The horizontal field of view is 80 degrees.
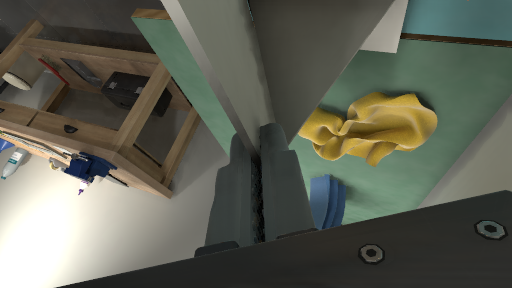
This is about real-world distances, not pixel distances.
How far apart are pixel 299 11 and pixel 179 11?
1.001ft

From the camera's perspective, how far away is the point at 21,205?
2266 mm

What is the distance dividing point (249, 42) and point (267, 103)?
2.20 inches

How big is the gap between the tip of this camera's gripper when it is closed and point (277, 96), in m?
0.14

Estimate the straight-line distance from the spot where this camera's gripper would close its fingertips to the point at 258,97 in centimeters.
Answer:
4.8

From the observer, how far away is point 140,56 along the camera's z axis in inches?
74.00

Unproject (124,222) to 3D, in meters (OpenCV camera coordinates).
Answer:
(-0.866, 0.517, 2.006)

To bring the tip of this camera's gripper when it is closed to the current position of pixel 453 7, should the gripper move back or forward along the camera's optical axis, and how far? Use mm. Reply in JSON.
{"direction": "forward", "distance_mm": 179}

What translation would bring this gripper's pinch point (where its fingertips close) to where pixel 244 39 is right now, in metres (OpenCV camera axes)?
(-0.010, -0.068, 0.045)

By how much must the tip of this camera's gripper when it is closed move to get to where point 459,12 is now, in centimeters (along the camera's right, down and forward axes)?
(22.1, -14.4, 18.1)

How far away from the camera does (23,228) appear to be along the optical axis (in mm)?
2165

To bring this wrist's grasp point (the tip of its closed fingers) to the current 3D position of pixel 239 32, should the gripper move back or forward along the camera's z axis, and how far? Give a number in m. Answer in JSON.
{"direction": "forward", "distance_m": 0.022}

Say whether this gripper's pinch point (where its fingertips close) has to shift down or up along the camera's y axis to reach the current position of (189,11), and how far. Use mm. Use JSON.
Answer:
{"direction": "up", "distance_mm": 29}

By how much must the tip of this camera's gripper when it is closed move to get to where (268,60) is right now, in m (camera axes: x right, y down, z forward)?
(0.010, -0.086, 0.160)

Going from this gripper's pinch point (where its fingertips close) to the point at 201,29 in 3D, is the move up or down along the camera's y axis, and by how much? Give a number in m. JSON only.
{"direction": "up", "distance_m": 0.028}

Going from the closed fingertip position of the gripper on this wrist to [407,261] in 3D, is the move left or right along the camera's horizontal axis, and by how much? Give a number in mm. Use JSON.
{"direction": "right", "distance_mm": 24}

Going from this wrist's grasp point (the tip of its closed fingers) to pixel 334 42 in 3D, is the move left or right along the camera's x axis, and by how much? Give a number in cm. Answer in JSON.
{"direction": "right", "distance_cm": 7.6}

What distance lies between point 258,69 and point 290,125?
0.185 feet

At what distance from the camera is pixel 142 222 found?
1977 mm

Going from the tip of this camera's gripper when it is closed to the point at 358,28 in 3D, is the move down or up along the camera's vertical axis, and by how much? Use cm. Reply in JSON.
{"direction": "up", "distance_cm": 11.6}
